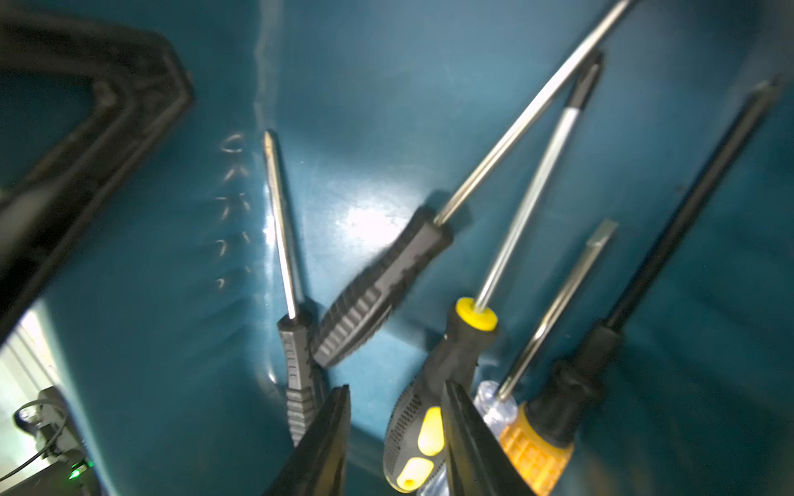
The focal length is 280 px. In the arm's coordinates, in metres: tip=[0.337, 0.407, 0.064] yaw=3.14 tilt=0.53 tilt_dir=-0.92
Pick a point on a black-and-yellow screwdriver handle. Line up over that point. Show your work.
Black-and-yellow screwdriver handle: pixel (429, 412)
Where the gripper would land: (414, 367)
Offset right in the image ≈ 0.008 m
Offset up in the image ≈ -0.013 m
Image right, in the arm's axes = (cos(yaw), sin(yaw)) = (cos(3.14), sin(3.14)) = (-1.000, 0.002)
Image up, in the arm's axes = (-sin(yaw), cos(yaw)) = (-0.002, -1.000)
Move = offset right · image right + offset up · image up = 0.008 · (-1.000, 0.002) + (-0.013) · (-0.002, -1.000) = (-0.008, 0.013) m
Target = tip + move = (0.337, 0.407) + (-0.008, 0.013) = (0.329, 0.420) m
Distance to move = √((-0.008)² + 0.013²) = 0.015 m
Already lined up (within 0.02 m)? 0.015 < 0.02, so yes
